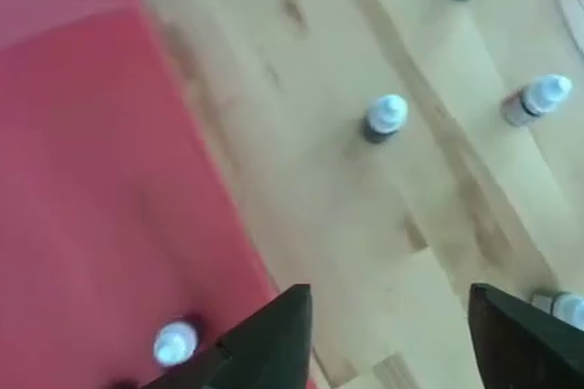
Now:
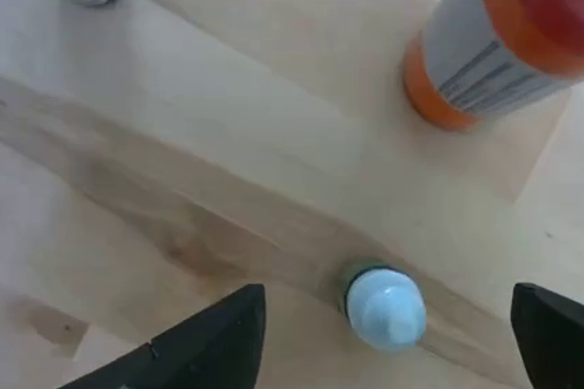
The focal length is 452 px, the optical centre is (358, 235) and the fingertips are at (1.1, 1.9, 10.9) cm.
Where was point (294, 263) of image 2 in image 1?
[522, 275]
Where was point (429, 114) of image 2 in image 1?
out of view
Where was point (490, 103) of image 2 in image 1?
out of view
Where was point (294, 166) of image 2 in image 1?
[546, 234]
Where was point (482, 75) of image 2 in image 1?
out of view
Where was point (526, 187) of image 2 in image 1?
out of view
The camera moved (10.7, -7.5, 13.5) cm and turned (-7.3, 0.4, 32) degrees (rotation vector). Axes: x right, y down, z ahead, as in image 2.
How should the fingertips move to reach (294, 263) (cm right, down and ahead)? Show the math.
Match in image 1: (522, 275)
Lens distortion: small
With the camera's turn undone = (522, 275) rotated by (7.3, -0.4, -32) degrees = (501, 127)
Disparity in x = 501 - 294 = 207 px
Pixels from centre = 501 - 358 = 143 px
Depth = (focal length · move right - pixels from centre · move ahead) / disparity = (452 · 10.7 - 143 · 13.5) / 207 = (4836.4 - 1930.5) / 207 = 2905.9 / 207 = 14.0 cm
Right of the camera = (x - centre x) · depth / focal length = (294 - 358) · 14.0 / 452 = -2.0 cm
Down from the camera = (y - centre y) · depth / focal length = (263 - 235) · 14.0 / 452 = 0.9 cm
Offset = (right, down, depth) - fingertips = (-2.0, 0.9, 14.0) - (1.1, 1.9, 10.9) = (-3.1, -1.0, 3.1) cm
If I closed now, would that point be between the fingertips? no
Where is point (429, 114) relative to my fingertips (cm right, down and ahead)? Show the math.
Match in image 1: out of view, so can't triangulate
Depth ≈ 13.6 cm
Right of the camera = (x - centre x) · depth / focal length = (429 - 358) · 13.6 / 452 = 2.1 cm
Down from the camera = (y - centre y) · depth / focal length = (114 - 235) · 13.6 / 452 = -3.6 cm
Offset = (right, down, depth) - fingertips = (2.1, -3.6, 13.6) - (1.1, 1.9, 10.9) = (1.0, -5.5, 2.7) cm
If I closed now, would that point be between the fingertips? no
